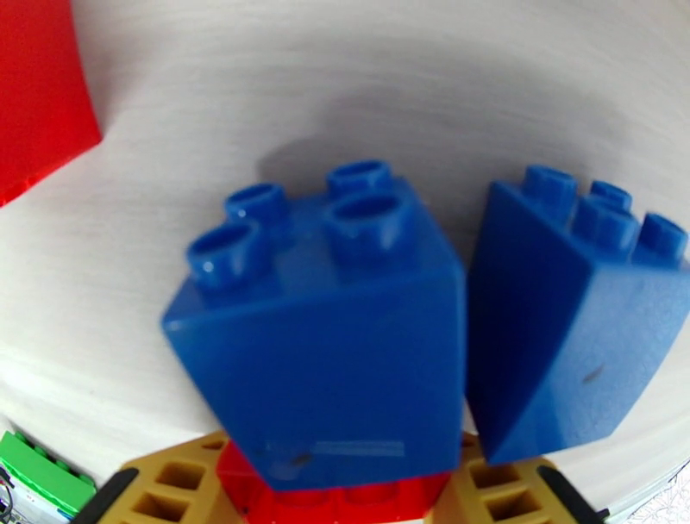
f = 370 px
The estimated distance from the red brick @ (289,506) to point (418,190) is 6.7cm.
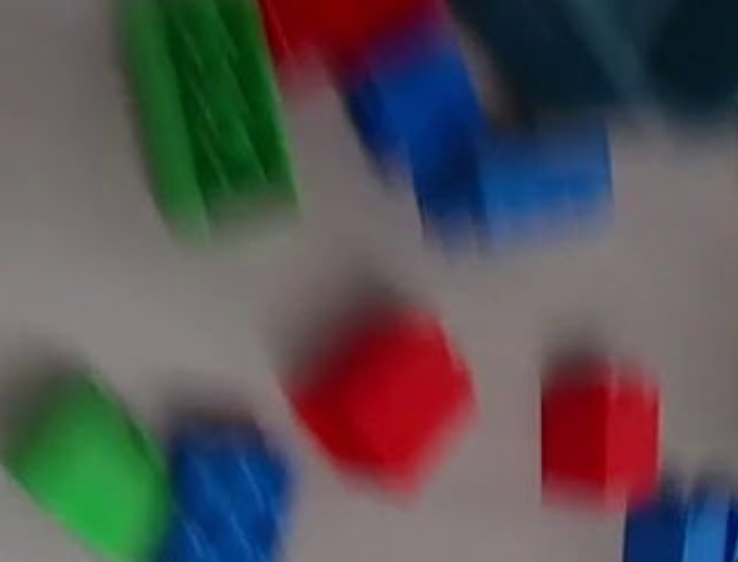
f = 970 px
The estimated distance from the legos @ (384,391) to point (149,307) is 6.9cm.
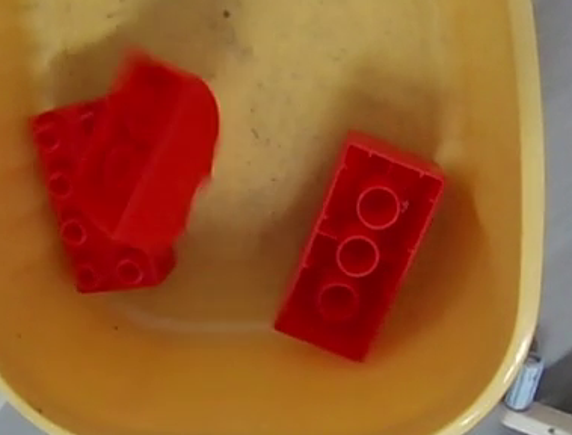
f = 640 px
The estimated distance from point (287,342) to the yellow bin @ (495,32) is 12.3cm.
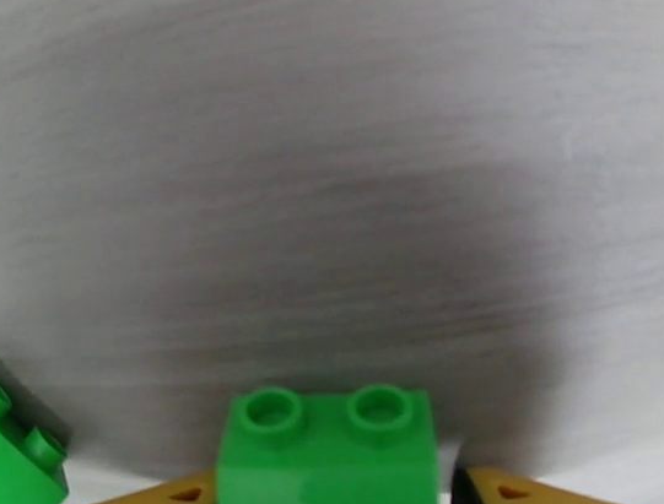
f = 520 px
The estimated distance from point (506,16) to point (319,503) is 6.5cm.
